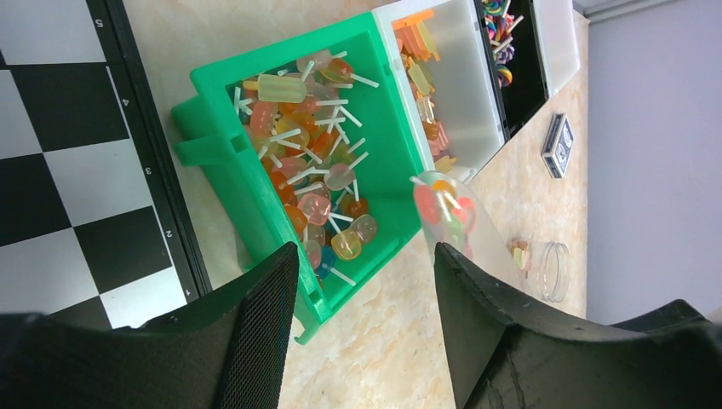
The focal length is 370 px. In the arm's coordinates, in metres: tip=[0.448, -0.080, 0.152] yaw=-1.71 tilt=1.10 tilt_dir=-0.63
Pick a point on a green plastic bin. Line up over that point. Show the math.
Green plastic bin: pixel (216, 149)
Going straight down, the gripper lands at: (243, 238)
Error right in the picture ≈ -0.036 m
Error up in the picture ≈ 0.045 m
Picture right, in the arm's axes = (cos(yaw), sin(yaw)) = (cos(-1.71), sin(-1.71)) = (-0.139, -0.990)
Picture up, in the arm's axes = (-sin(yaw), cos(yaw)) = (0.990, -0.139)
Move = error right × picture right + error up × picture up = -0.036 × (-0.139, -0.990) + 0.045 × (0.990, -0.139) = (0.050, 0.029) m
New position = tip + move = (0.448, -0.080) + (0.050, 0.029) = (0.498, -0.051) m
Distance to move = √(0.050² + 0.029²) = 0.058 m
Already lined up (within 0.02 m)? 0.058 ≥ 0.02, so no
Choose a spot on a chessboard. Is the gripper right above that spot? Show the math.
Chessboard: pixel (101, 263)
Going straight down, the gripper lands at: (243, 238)
Error right in the picture ≈ -0.074 m
Error up in the picture ≈ -0.009 m
Picture right, in the arm's axes = (cos(yaw), sin(yaw)) = (cos(-1.71), sin(-1.71)) = (-0.139, -0.990)
Picture up, in the arm's axes = (-sin(yaw), cos(yaw)) = (0.990, -0.139)
Move = error right × picture right + error up × picture up = -0.074 × (-0.139, -0.990) + (-0.009) × (0.990, -0.139) = (0.001, 0.075) m
New position = tip + move = (0.448, -0.080) + (0.001, 0.075) = (0.449, -0.005) m
Distance to move = √(0.001² + 0.075²) = 0.075 m
Lined up (within 0.02 m)? 0.075 ≥ 0.02, so no
